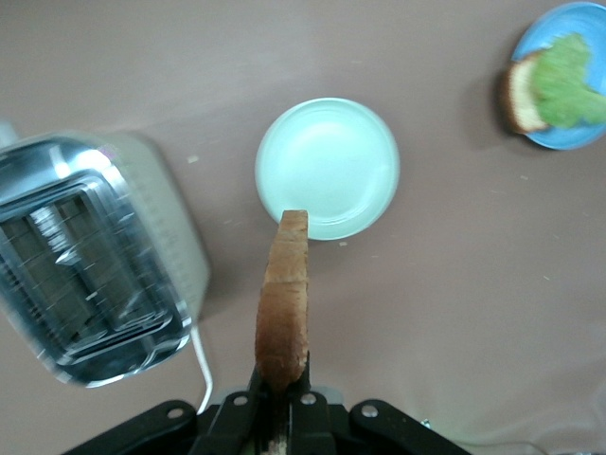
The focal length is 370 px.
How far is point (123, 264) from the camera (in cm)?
36.2
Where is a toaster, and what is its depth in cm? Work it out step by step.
Location: (90, 275)
Edges: (104, 136), (104, 384)
Span in pixels = 384 - 136 = 248 px
Physical span: about 25.4 cm
Distance from the camera = focal length * physical span / span in pixels = 370 * 25.4 / 248 = 37.9 cm
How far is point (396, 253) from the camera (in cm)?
59.2
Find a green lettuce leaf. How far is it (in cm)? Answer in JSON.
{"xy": [566, 79], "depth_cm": 50.1}
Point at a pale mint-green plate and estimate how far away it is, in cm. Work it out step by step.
Location: (327, 170)
Edges: (264, 135), (391, 200)
Span in pixels = sqrt((391 - 264)^2 + (200 - 135)^2) = 143 px
Physical span: about 20.7 cm
Distance from the camera = focal length * physical span / span in pixels = 370 * 20.7 / 143 = 53.6 cm
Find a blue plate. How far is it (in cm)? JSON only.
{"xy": [579, 141], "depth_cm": 56.2}
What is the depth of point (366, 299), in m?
0.606
